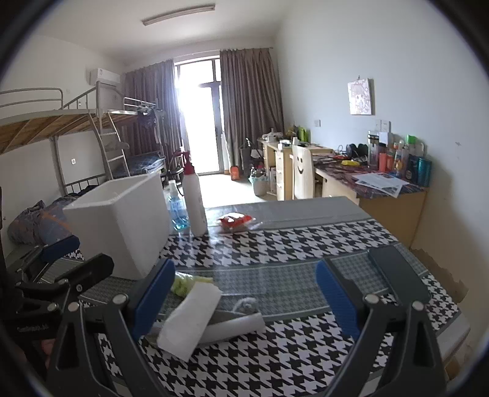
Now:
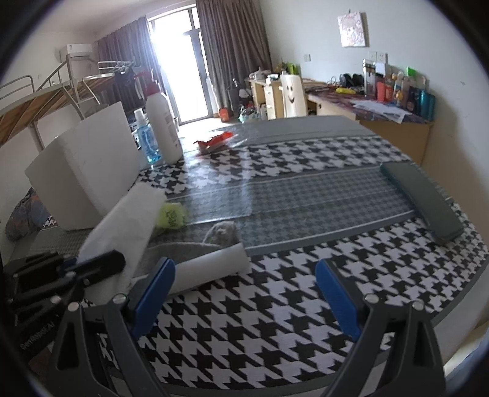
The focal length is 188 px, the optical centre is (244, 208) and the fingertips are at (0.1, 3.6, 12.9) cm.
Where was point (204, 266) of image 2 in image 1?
[233, 326]
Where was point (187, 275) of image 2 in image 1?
[223, 332]
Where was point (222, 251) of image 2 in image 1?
[246, 317]
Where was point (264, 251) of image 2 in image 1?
[274, 318]
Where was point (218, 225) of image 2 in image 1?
[245, 301]
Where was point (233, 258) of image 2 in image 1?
[253, 322]
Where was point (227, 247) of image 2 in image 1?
[249, 315]
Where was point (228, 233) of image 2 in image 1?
[252, 307]
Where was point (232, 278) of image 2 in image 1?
[252, 335]
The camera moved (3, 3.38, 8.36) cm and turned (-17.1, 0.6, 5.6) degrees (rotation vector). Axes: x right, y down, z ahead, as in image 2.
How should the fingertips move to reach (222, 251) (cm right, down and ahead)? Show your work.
In image 1: (246, 317)
Lens distortion: too large to triangulate
Estimated depth ~ 14.3 cm
Right of the camera = (x - centre x) * depth / focal length = (222 - 244) * 14.3 / 188 = -1.7 cm
Down from the camera = (y - centre y) * depth / focal length = (251 - 208) * 14.3 / 188 = 3.3 cm
From the fingertips = (right, down, depth) - fingertips = (-1.7, 3.3, 14.3) - (0.1, 3.6, 12.9) = (-1.8, -0.3, 1.4) cm
Between the fingers? maybe
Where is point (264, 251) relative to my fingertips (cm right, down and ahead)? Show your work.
In image 1: (274, 318)
Lens distortion: too large to triangulate
Estimated depth ~ 16.3 cm
Right of the camera = (x - centre x) * depth / focal length = (264 - 244) * 16.3 / 188 = 1.7 cm
Down from the camera = (y - centre y) * depth / focal length = (251 - 208) * 16.3 / 188 = 3.7 cm
From the fingertips = (right, down, depth) - fingertips = (1.7, 3.7, 16.3) - (0.1, 3.6, 12.9) = (1.6, 0.1, 3.4) cm
Between the fingers? no
